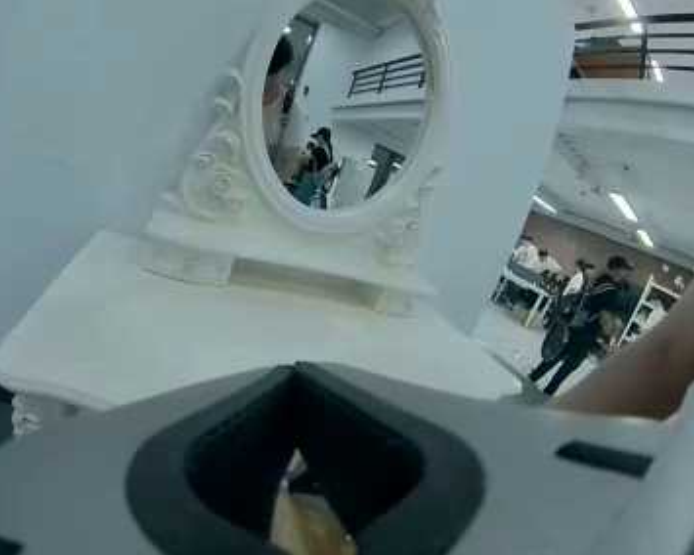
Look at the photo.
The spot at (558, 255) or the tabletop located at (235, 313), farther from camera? The spot at (558, 255)
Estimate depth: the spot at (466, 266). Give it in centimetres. 108.2 centimetres
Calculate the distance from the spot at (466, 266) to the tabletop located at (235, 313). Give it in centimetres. 85.9 centimetres
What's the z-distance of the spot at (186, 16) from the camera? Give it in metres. 0.403 metres
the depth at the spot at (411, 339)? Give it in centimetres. 71.7 centimetres
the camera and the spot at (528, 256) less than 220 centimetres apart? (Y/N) N
